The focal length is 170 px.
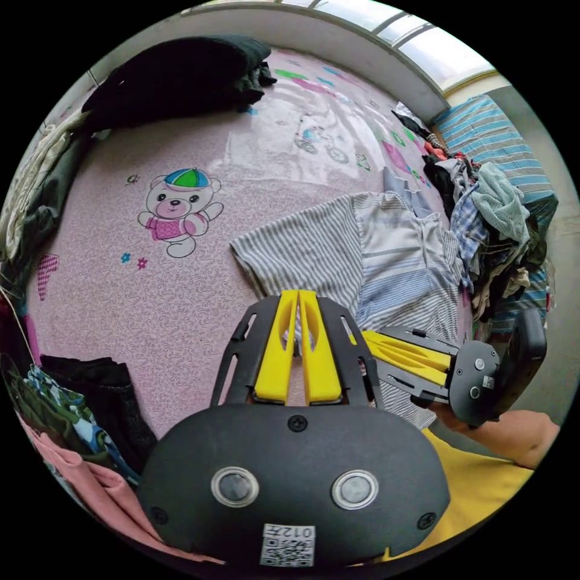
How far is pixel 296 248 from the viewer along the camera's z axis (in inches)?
10.21

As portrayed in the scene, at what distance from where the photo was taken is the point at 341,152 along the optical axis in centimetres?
32.7

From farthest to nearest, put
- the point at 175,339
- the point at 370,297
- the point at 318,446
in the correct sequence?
the point at 370,297
the point at 175,339
the point at 318,446

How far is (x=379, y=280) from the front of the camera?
1.023 feet

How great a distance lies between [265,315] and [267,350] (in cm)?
2.5

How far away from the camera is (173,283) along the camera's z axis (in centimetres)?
19.6

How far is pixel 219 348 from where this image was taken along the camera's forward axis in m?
0.214

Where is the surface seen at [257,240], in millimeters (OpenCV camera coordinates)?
(-52, -81, 240)

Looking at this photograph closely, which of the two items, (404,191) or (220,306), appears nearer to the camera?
(220,306)

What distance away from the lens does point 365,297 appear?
293 mm

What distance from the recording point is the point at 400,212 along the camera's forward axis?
0.339 meters

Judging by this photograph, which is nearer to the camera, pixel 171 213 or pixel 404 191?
pixel 171 213

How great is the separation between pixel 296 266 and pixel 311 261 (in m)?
0.026

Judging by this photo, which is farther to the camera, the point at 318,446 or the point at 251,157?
the point at 251,157

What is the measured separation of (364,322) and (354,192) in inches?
11.09

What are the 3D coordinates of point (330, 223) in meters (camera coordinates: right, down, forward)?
(0.068, -0.127, 0.283)

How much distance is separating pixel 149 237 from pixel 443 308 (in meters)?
0.768

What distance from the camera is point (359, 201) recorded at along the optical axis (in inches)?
11.90

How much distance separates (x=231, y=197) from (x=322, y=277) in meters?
0.195

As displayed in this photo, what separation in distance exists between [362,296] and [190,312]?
0.280 meters

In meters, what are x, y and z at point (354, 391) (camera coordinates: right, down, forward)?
(0.026, 0.040, 0.061)

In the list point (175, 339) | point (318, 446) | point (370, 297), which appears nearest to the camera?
point (318, 446)

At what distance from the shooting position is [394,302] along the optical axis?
0.322 m
